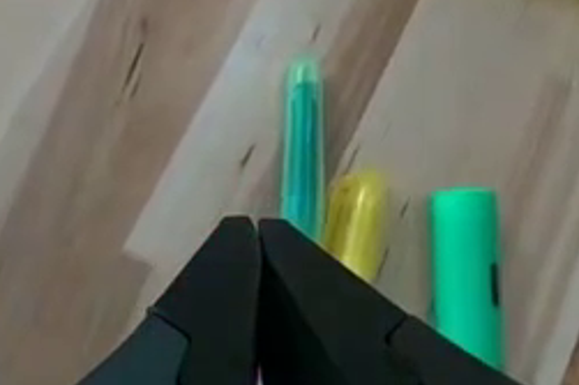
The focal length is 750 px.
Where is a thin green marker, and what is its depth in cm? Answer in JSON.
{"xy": [303, 146], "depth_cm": 21.5}
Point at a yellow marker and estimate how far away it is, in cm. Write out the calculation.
Pixel: (356, 220)
Endpoints: (327, 219), (386, 228)
Size in the image = √((386 − 327)² + (228 − 219)²) = 60 px
Physical size ≈ 1.7 cm
Depth = focal length × physical size ÷ size in the image = 750 × 1.7 ÷ 60 = 21.2 cm
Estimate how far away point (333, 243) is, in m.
0.214
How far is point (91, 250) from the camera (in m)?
0.206
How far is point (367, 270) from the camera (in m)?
0.213
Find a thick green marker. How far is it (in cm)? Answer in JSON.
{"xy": [464, 268], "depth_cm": 20.9}
